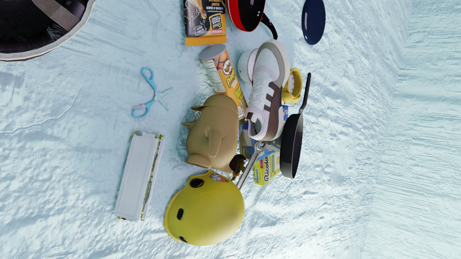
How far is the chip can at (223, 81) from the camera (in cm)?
93.7
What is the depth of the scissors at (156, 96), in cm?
78.3
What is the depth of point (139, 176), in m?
0.738
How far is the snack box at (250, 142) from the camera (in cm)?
114.3
